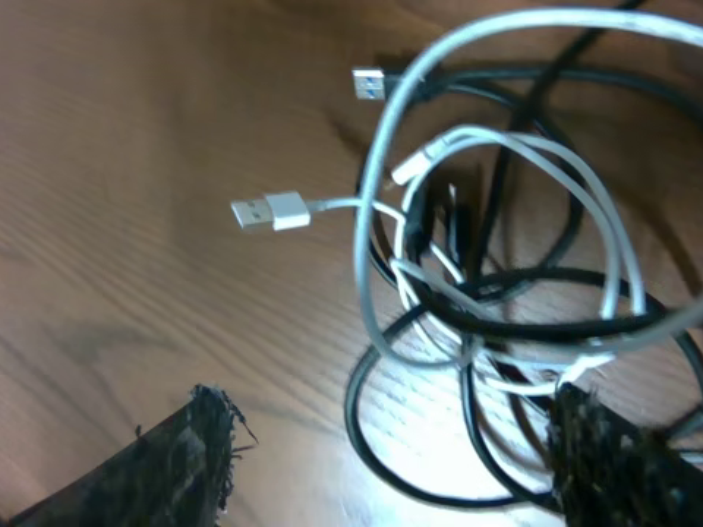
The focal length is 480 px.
The point at (x=309, y=501): less than 58 cm from camera?
(1) Yes
(2) No
1
What's the as-the-crow-flies distance from the point at (x=501, y=300) to the point at (x=365, y=41)?
(1) 108.9 cm
(2) 25.7 cm
(3) 52.9 cm
(4) 12.5 cm
4
Has the point at (x=444, y=75) got more than 8 cm of space between it and the camera?
(1) Yes
(2) No
1
Estimate the distance that separates the point at (x=390, y=472) and the point at (x=309, y=501).
(1) 5.0 cm
(2) 11.9 cm
(3) 7.7 cm
(4) 3.2 cm
1
